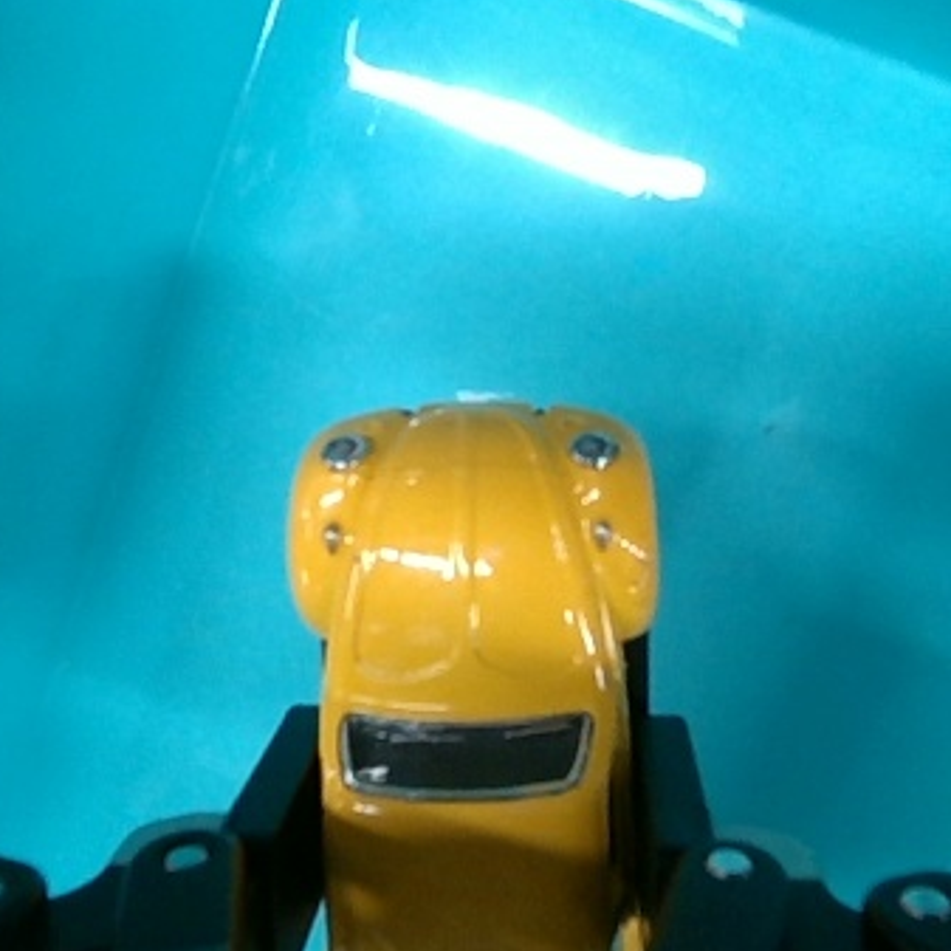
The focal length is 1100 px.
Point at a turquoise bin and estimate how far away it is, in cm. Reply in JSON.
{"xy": [687, 74], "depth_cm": 23.1}
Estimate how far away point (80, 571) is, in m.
0.25
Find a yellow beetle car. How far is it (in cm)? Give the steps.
Position in the image: (472, 543)
Opposite edges: (323, 733), (630, 733)
Span in the image = 630 − 323 = 307 px
Real span ≈ 3.8 cm
Distance from the camera = focal length × real span ÷ span in the image = 1100 × 3.8 ÷ 307 = 13.6 cm
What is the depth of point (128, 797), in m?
0.27
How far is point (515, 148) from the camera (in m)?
0.24
